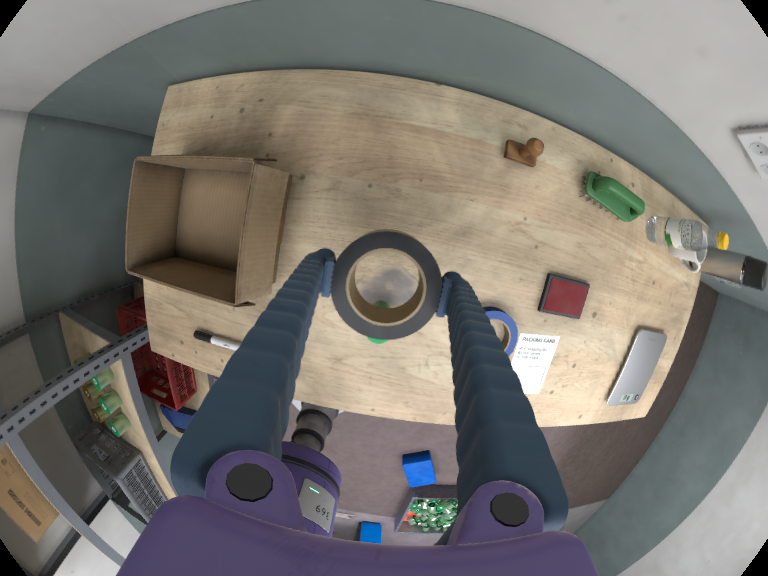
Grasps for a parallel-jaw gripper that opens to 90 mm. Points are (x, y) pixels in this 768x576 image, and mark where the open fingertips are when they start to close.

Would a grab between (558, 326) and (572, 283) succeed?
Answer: No

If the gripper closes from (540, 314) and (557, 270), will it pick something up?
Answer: Yes

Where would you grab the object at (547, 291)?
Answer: [[556, 318], [569, 274]]

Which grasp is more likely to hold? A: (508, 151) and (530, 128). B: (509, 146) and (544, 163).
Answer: B

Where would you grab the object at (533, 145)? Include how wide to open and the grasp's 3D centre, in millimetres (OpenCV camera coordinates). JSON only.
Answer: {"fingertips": [[512, 134], [544, 165]], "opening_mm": 73, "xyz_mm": [229, -219, 358]}

